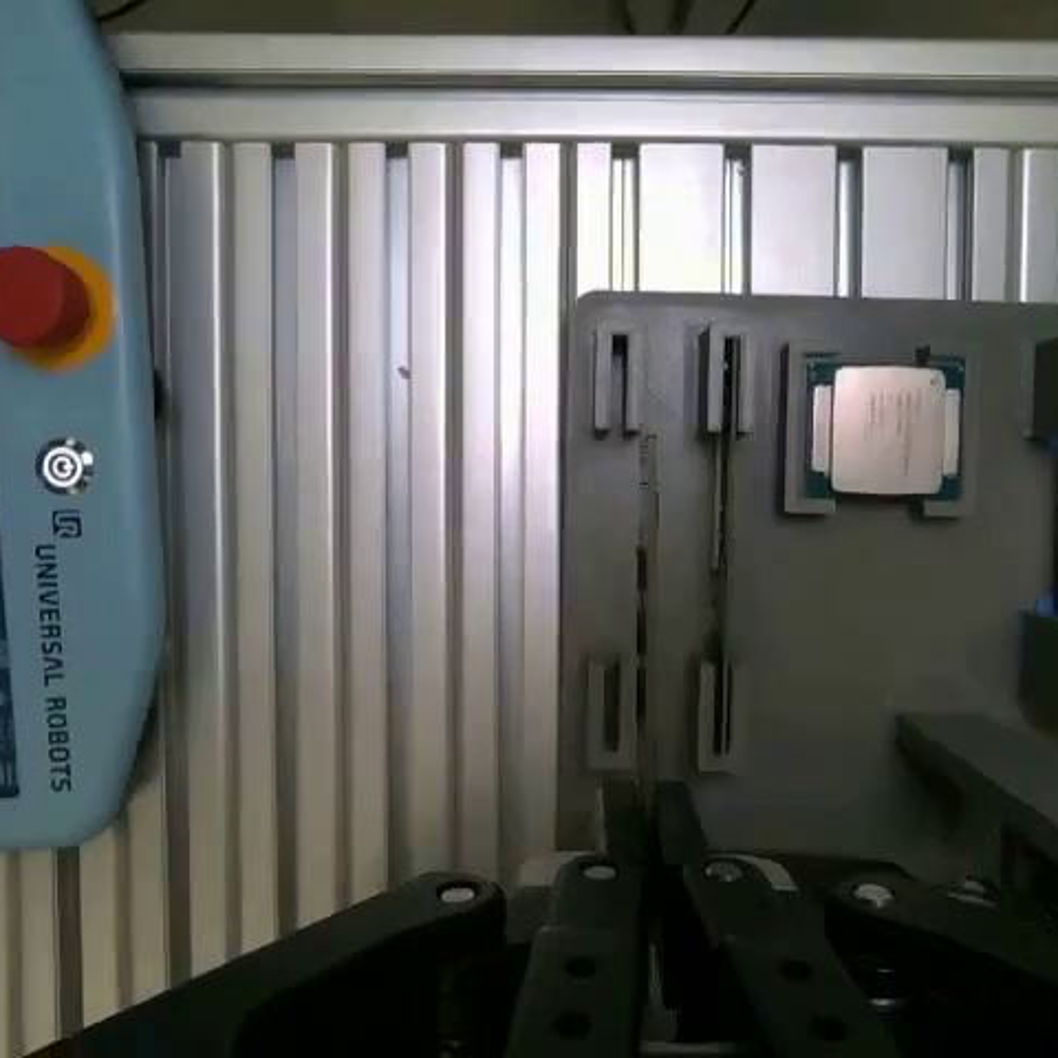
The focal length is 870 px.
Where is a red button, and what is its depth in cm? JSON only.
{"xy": [27, 296], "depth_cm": 24.8}
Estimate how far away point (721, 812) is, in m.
0.302
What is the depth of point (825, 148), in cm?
30.4
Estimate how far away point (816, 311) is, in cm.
29.9
